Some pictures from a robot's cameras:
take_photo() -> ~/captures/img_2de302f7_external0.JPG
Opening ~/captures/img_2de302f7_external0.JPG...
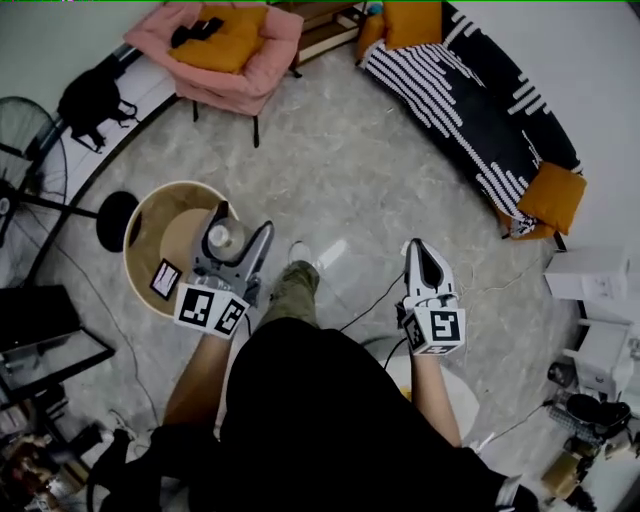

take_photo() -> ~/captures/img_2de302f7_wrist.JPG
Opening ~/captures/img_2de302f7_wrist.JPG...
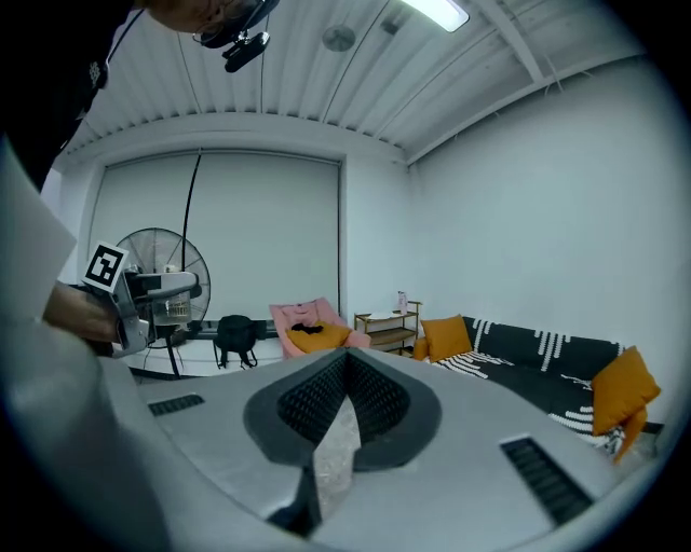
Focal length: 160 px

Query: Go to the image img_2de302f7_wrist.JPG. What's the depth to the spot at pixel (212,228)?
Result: 147 centimetres
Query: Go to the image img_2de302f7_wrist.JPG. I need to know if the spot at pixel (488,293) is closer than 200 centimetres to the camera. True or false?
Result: true
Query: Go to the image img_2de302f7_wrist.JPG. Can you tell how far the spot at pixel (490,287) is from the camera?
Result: 133 centimetres
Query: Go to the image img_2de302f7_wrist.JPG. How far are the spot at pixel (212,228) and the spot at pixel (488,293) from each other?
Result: 303 centimetres
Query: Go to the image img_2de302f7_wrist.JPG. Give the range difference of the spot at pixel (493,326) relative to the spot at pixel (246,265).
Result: -40 centimetres
